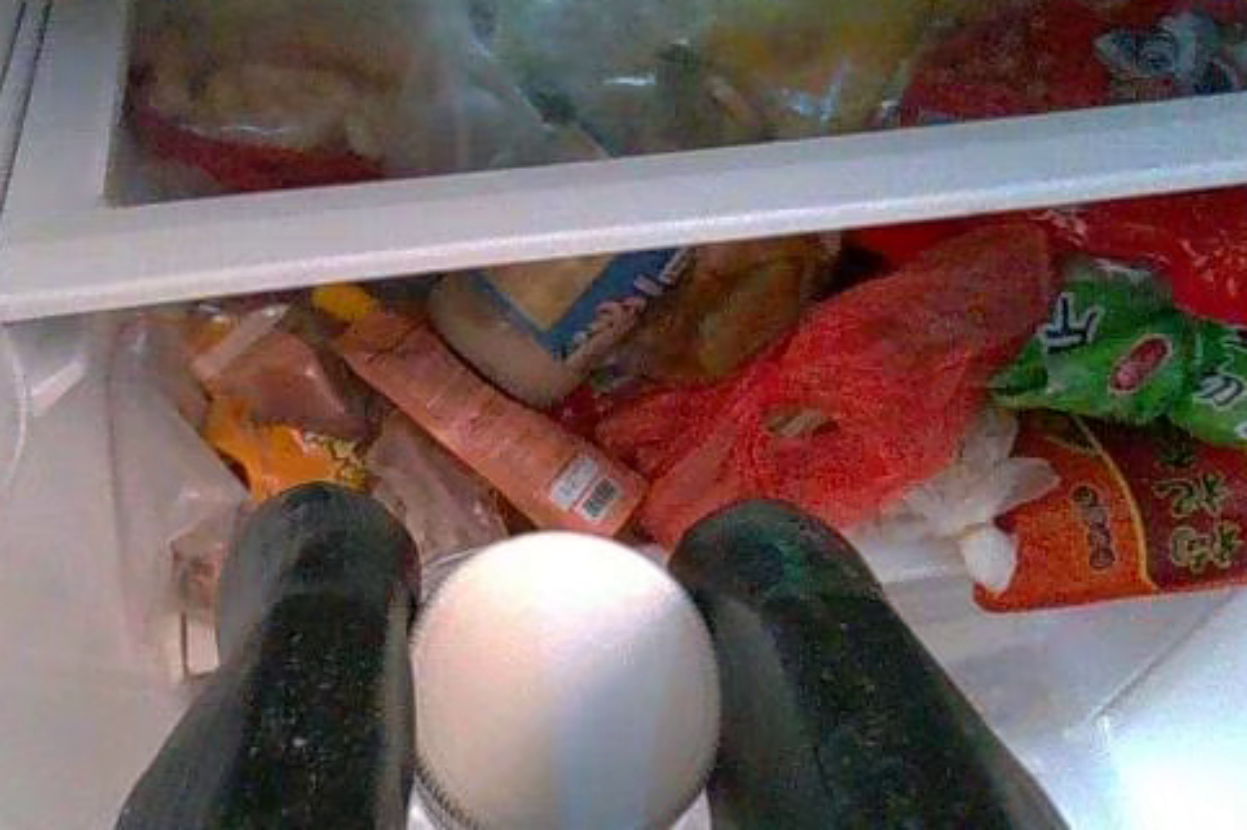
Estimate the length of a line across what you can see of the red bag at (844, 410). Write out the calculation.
Physical size ≈ 18.3 cm
Endpoints: (640, 516), (1045, 308)
Size in pixels = √((1045 - 640)² + (516 - 308)²) = 455 px
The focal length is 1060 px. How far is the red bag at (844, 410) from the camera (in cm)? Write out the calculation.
Distance from the camera = focal length · physical size / size in pixels = 1060 · 18.3 / 455 = 42.6 cm
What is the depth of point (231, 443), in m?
0.416
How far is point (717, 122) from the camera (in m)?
0.425
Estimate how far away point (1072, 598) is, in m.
0.459
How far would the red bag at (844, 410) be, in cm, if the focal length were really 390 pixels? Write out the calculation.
Distance from the camera = focal length · physical size / size in pixels = 390 · 18.3 / 455 = 15.7 cm
